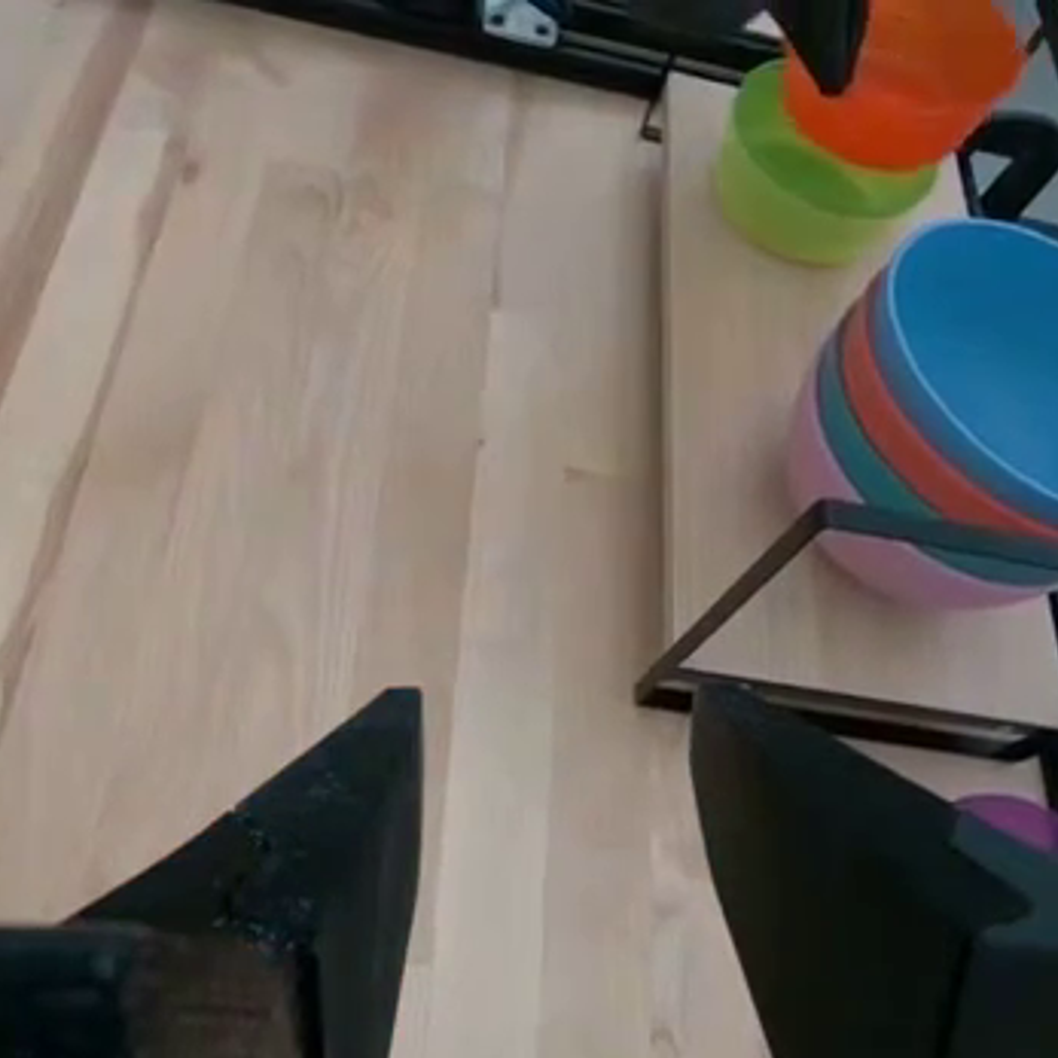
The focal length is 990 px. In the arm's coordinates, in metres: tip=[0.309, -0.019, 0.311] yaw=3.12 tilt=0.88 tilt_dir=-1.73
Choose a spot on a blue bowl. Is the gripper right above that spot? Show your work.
Blue bowl: at (1047, 385)
Going straight down, the gripper lands at: (343, 1000)
Offset right in the picture ≈ 0.288 m
Offset up in the picture ≈ 0.242 m
Picture right, in the arm's axes = (cos(yaw), sin(yaw)) = (cos(3.12), sin(3.12)) = (-1.000, 0.022)
Picture up, in the arm's axes = (-sin(yaw), cos(yaw)) = (-0.022, -1.000)
Move = offset right × picture right + offset up × picture up = 0.288 × (-1.000, 0.022) + 0.242 × (-0.022, -1.000) = (-0.293, -0.236) m
Target = tip + move = (0.309, -0.019) + (-0.293, -0.236) = (0.016, -0.255) m
Distance to move = √((-0.293)² + (-0.236)²) = 0.376 m
Lined up (within 0.02 m)? 0.376 ≥ 0.02, so no
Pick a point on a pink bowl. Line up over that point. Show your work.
Pink bowl: at (897, 574)
Going straight down, the gripper lands at: (343, 1000)
Offset right in the picture ≈ 0.218 m
Offset up in the picture ≈ 0.160 m
Picture right, in the arm's axes = (cos(yaw), sin(yaw)) = (cos(3.12), sin(3.12)) = (-1.000, 0.022)
Picture up, in the arm's axes = (-sin(yaw), cos(yaw)) = (-0.022, -1.000)
Move = offset right × picture right + offset up × picture up = 0.218 × (-1.000, 0.022) + 0.160 × (-0.022, -1.000) = (-0.222, -0.155) m
Target = tip + move = (0.309, -0.019) + (-0.222, -0.155) = (0.087, -0.174) m
Distance to move = √((-0.222)² + (-0.155)²) = 0.271 m
Lined up already (within 0.02 m)? 0.271 ≥ 0.02, so no
